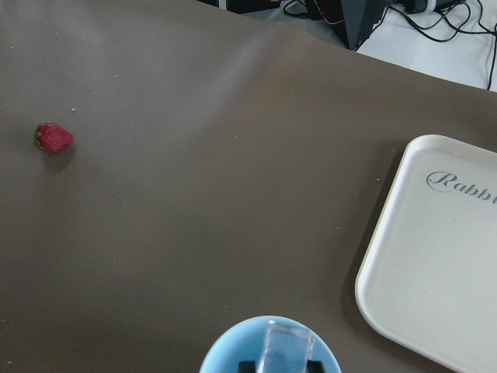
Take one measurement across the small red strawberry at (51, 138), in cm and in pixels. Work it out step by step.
True size ≈ 3.0 cm
Opposite edges: (44, 150), (60, 126)
Size in pixels = √((60 - 44)² + (150 - 126)²) = 29 px
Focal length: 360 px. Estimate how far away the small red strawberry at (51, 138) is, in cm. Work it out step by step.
Depth = focal length × true size / size in pixels = 360 × 3.0 / 29 = 37.2 cm
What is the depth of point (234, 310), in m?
0.288
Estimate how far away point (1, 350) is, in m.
0.274
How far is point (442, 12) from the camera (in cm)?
71.8
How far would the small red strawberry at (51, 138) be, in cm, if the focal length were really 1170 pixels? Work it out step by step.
Depth = focal length × true size / size in pixels = 1170 × 3.0 / 29 = 121.0 cm
